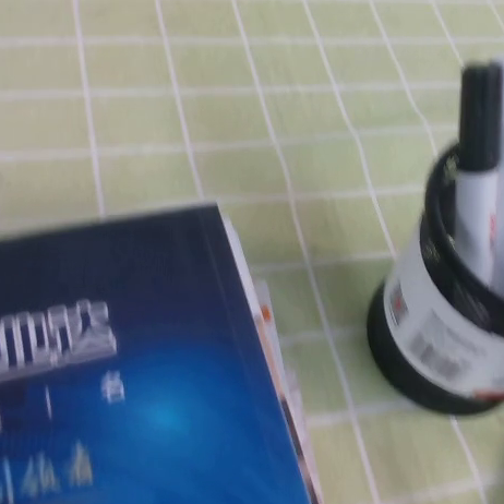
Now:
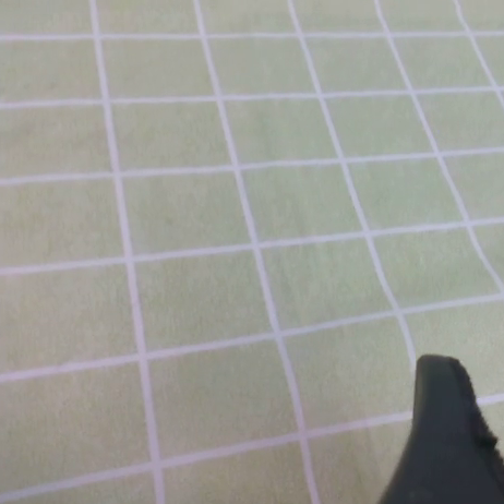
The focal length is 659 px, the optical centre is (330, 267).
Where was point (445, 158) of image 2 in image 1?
[391, 43]
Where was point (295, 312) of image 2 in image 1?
[286, 129]
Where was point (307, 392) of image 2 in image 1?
[294, 173]
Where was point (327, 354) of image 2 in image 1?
[307, 154]
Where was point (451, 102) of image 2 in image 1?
[397, 7]
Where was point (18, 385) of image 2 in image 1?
[113, 156]
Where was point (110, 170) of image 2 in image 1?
[160, 40]
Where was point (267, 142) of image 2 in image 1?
[266, 28]
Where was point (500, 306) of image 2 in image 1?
[424, 133]
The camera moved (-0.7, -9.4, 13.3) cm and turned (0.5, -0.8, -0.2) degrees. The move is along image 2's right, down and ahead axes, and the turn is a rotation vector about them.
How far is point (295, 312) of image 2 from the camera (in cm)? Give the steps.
Same point in image 1: (286, 129)
Lens distortion: small
With the camera's turn undone = (286, 129) rotated by (-0.5, 0.8, 0.2) degrees = (296, 135)
Parallax in y = 135 − 312 = -177 px
Pixels from centre = 135 − 267 = -132 px
Depth = (focal length × move down − pixels from centre × move ahead) ÷ parallax = (659 × (-9.4) − (-132) × 13.3) ÷ (-177) = (-6194.6 − (-1755.6)) ÷ (-177) = -4439 ÷ (-177) = 25.1 cm
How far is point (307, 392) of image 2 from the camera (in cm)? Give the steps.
Same point in image 1: (294, 173)
Lens distortion: small
With the camera's turn undone = (294, 173) rotated by (-0.5, 0.8, 0.2) degrees = (304, 179)
Parallax in y = 179 − 392 = -213 px
Pixels from centre = 179 − 267 = -88 px
Depth = (focal length × move down − pixels from centre × move ahead) ÷ parallax = (659 × (-9.4) − (-88) × 13.3) ÷ (-213) = (-6194.6 − (-1170.4)) ÷ (-213) = -5024.2 ÷ (-213) = 23.6 cm
